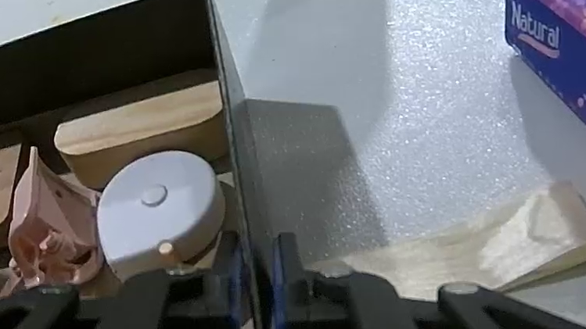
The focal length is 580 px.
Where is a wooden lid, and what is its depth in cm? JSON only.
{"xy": [138, 124], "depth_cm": 25.4}
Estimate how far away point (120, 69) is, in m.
0.270
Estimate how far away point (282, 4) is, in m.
0.350
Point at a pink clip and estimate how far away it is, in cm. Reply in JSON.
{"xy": [49, 226], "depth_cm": 21.5}
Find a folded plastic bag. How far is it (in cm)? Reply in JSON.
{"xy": [483, 249], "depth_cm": 19.4}
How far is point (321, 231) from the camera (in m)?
0.221
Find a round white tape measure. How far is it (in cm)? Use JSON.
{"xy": [159, 209], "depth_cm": 22.3}
